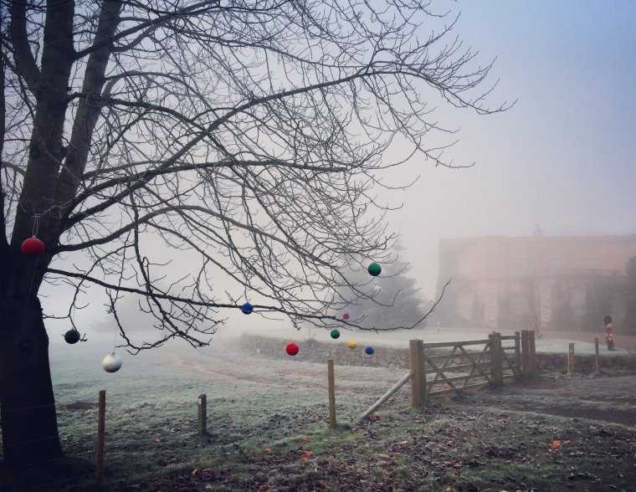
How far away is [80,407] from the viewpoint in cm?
1223

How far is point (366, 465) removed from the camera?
636 cm

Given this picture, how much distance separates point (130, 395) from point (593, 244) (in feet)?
139

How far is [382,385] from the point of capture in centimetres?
1442

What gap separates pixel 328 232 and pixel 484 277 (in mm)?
40514

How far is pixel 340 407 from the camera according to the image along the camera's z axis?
10445 millimetres

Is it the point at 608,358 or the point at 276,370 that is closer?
the point at 608,358

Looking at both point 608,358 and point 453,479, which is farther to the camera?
point 608,358

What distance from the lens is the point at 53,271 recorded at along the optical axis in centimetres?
582

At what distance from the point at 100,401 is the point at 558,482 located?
6.24 meters

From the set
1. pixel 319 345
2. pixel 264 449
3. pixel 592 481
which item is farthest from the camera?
pixel 319 345

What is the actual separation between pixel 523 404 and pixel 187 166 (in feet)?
31.0

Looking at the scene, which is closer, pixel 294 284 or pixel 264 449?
pixel 294 284

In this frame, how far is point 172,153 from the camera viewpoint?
640 cm

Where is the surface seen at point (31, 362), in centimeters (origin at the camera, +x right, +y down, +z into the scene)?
(-402, 164, 620)

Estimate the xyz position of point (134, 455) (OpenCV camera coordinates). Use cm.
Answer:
(-298, 340, 716)

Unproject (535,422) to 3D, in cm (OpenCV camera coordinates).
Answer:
(409, 332, 829)

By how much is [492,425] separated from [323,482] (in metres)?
4.01

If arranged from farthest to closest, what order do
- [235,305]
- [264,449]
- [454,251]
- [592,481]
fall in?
[454,251]
[264,449]
[592,481]
[235,305]

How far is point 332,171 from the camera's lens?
4855 millimetres

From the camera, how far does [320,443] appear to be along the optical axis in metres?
7.50

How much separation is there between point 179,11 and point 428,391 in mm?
9344

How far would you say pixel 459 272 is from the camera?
45281mm
